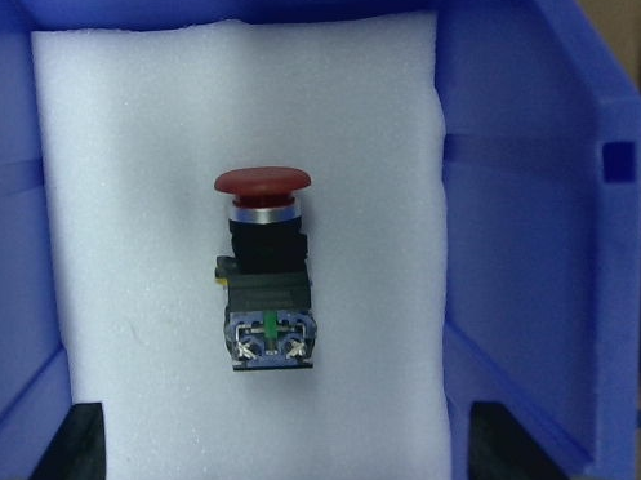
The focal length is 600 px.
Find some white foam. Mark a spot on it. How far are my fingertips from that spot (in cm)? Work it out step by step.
Where the fingertips would meet: pixel (292, 413), depth ~ 16.0 cm
White foam: pixel (125, 170), depth ~ 25.6 cm
Ahead = object depth - fingertip depth = 25.6 - 16.0 = 9.6 cm
Right of the fingertips ~ -6.4 cm
Down from the fingertips ~ -6.9 cm
Distance = sqrt(ahead**2 + right**2 + down**2) = sqrt(9.6**2 + (-6.4)**2 + (-6.9)**2) = 13.4 cm
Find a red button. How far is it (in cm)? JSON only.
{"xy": [267, 262], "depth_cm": 23.5}
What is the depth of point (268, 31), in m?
0.25
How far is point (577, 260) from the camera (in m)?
0.17
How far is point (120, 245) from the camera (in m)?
0.26
